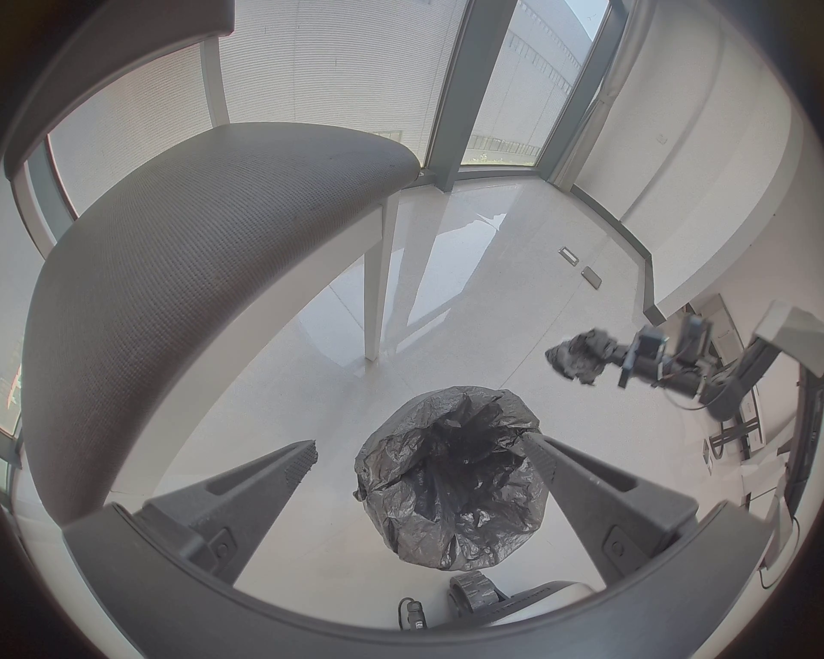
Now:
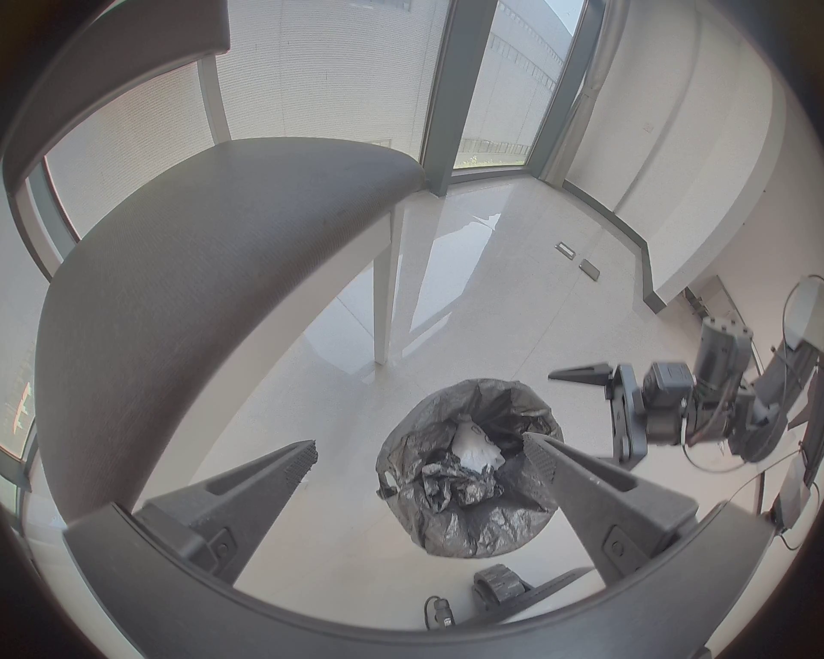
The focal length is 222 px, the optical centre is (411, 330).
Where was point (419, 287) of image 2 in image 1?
[417, 283]
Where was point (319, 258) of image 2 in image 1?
[288, 257]
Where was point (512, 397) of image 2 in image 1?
[500, 407]
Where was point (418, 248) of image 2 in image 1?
[418, 244]
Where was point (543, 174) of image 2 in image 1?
[552, 177]
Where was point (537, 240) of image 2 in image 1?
[541, 244]
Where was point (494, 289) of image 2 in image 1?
[493, 291]
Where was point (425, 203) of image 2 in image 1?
[429, 197]
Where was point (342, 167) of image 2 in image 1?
[326, 157]
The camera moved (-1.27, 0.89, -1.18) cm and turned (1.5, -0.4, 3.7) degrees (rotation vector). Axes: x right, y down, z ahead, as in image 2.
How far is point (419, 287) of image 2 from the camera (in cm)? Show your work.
In image 1: (417, 283)
Lens distortion: small
With the camera's turn undone = (417, 283) rotated by (-1.5, 0.4, -3.7) degrees = (416, 289)
Disparity in x = 416 − 419 = -3 px, too small to triangulate
Depth ≈ 69.3 cm
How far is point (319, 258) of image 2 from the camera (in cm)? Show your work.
In image 1: (288, 257)
Lens distortion: too large to triangulate
Depth ≈ 11.1 cm
